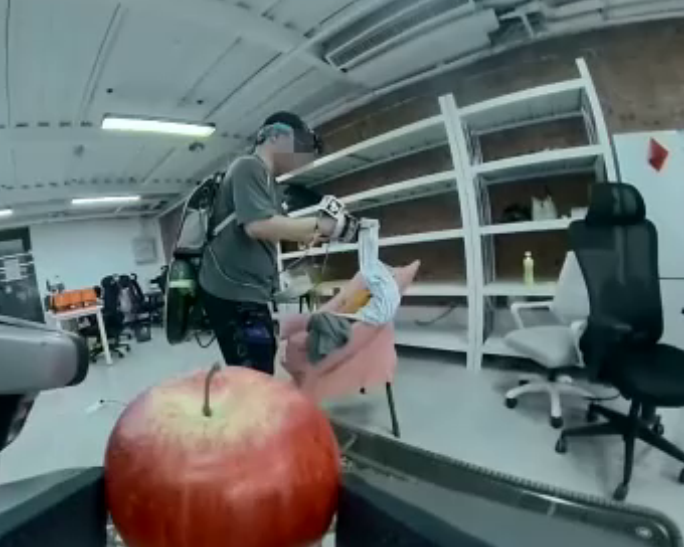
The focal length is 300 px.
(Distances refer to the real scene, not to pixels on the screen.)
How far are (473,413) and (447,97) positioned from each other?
1906 millimetres

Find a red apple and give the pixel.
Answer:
[220, 477]

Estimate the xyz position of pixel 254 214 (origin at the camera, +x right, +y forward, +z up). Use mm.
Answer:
(-293, 1030, 213)

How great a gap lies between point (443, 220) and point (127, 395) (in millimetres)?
2901

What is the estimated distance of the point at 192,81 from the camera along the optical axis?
2234 millimetres

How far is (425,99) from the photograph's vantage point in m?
2.616

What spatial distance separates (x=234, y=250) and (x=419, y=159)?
2.163 meters

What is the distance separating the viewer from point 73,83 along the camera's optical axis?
1567 millimetres

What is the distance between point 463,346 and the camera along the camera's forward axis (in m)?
2.131

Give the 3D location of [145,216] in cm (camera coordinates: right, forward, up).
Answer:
(-319.5, 437.1, 108.8)

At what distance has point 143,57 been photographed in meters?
1.708

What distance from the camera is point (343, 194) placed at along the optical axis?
10.319ft

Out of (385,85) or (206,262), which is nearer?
(206,262)

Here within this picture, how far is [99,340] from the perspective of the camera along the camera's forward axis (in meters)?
2.789

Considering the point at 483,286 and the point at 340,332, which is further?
the point at 483,286

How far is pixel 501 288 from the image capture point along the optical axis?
2.013 meters

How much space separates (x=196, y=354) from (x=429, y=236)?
2.460m

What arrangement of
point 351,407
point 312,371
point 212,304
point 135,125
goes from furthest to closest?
point 135,125 → point 351,407 → point 312,371 → point 212,304
